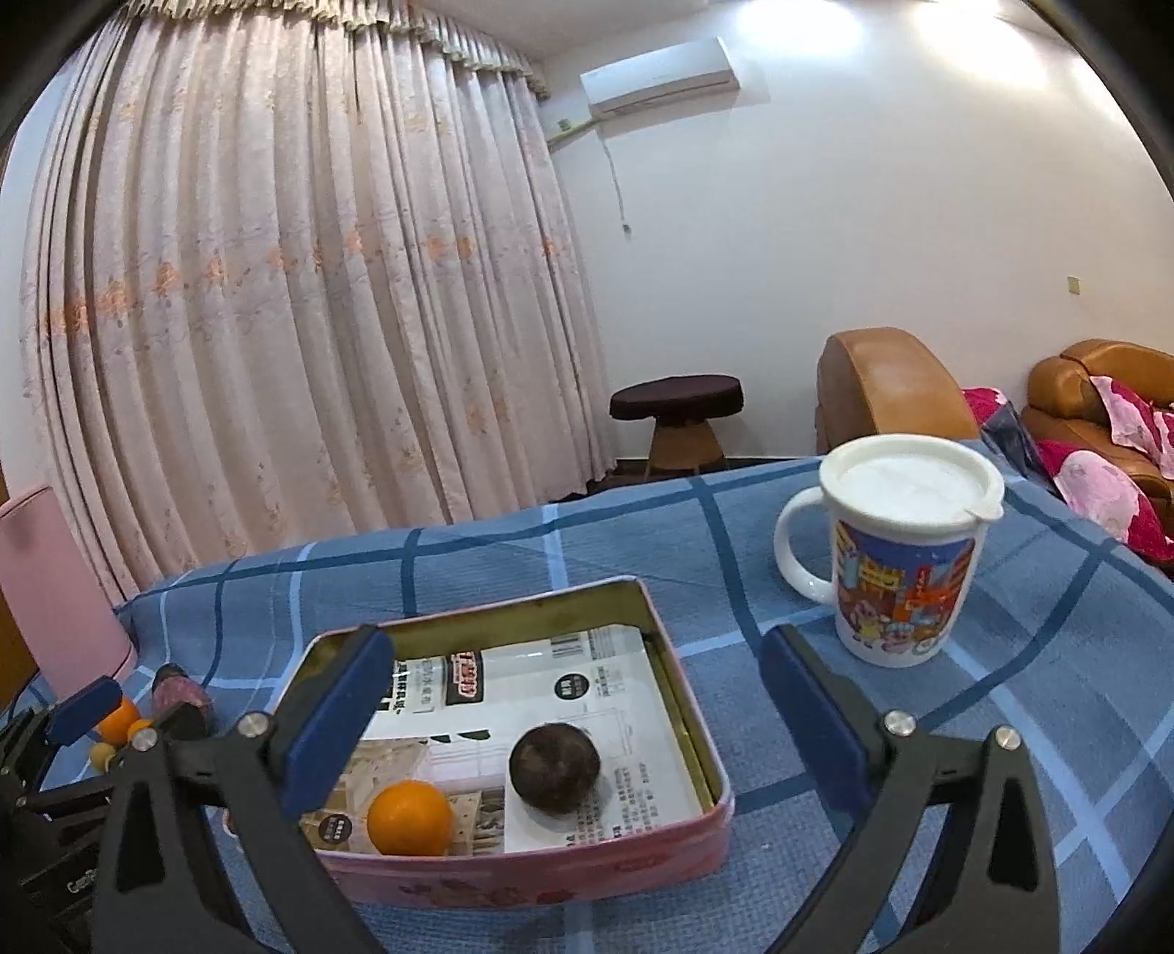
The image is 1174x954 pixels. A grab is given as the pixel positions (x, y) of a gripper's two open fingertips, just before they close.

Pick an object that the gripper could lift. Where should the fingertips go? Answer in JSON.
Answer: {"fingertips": [[494, 803], [624, 757]]}

